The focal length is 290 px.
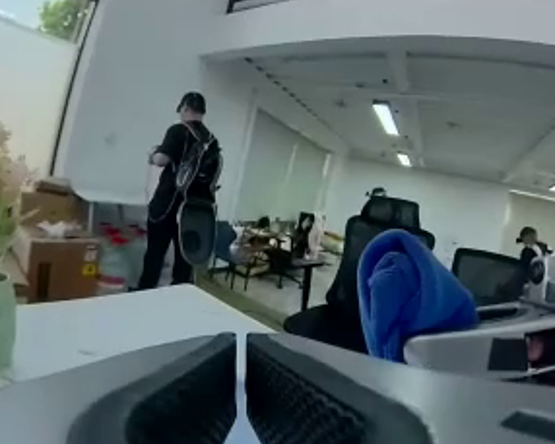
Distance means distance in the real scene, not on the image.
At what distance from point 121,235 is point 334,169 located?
15.630 ft

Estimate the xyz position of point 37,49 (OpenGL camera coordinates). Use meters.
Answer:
(-1.951, 1.404, -1.674)

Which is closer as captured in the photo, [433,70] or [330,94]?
[433,70]

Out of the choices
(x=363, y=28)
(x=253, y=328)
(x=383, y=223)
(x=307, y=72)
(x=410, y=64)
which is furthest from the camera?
(x=307, y=72)

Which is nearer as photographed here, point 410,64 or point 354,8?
point 354,8

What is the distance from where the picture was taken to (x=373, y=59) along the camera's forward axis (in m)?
2.711

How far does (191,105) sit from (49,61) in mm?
1376

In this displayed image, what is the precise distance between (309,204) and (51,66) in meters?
4.848

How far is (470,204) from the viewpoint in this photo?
5.219m

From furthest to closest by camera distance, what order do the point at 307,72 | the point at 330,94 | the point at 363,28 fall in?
the point at 330,94
the point at 307,72
the point at 363,28

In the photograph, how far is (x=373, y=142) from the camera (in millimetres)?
5241

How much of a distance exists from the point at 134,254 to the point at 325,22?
2429 millimetres

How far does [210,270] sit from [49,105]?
8.633 ft

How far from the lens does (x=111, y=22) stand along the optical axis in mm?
1908

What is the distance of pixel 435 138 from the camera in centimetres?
458.0

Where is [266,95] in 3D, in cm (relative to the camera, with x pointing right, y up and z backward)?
(-12.4, 178.1, -389.7)

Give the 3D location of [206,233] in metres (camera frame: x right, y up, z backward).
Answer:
(-0.498, -0.087, -2.030)

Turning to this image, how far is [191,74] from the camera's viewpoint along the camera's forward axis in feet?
9.012

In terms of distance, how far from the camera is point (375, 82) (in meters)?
3.236

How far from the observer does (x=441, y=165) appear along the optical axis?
17.100 feet

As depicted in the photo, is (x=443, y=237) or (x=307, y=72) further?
(x=443, y=237)

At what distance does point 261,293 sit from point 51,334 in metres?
3.241

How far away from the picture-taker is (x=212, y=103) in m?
3.099
